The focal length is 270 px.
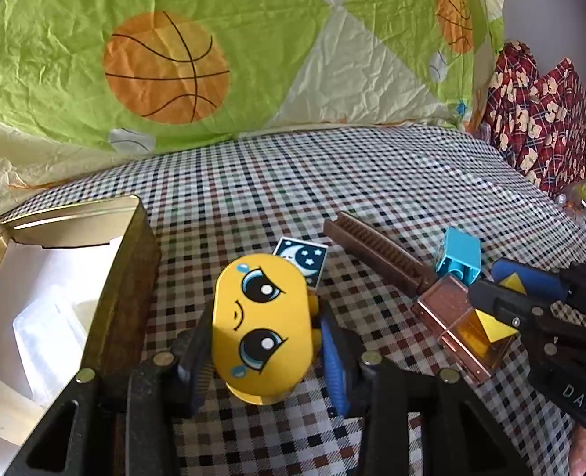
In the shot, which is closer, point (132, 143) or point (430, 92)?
point (132, 143)

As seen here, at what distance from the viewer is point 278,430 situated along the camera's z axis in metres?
0.108

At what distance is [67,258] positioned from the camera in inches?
6.99

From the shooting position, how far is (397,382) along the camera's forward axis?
6.7 cm

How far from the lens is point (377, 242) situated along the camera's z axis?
19.7cm

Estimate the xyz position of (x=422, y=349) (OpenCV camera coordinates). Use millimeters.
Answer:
(82, 68, 143)

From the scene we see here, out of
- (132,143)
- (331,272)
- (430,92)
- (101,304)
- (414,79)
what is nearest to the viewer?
(101,304)

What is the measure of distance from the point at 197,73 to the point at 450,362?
373 millimetres

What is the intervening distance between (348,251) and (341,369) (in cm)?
13.9

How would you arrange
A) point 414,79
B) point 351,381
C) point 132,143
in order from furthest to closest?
point 414,79, point 132,143, point 351,381

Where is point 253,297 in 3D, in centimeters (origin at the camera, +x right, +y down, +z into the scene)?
(-1.5, 2.4, 10.4)

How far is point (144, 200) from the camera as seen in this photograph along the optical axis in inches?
10.15

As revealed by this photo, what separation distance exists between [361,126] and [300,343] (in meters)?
0.418

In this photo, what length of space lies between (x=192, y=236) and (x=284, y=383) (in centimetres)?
16.5

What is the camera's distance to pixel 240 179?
0.287m

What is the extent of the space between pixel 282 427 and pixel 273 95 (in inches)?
14.30

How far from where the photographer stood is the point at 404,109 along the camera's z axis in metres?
0.426

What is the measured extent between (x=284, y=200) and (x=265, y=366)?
7.51 inches

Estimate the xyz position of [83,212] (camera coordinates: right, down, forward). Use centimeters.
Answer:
(-17.0, -2.1, 17.0)

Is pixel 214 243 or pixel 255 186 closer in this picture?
pixel 214 243

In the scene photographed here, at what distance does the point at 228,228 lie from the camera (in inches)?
8.85

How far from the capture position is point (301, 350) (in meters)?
0.091
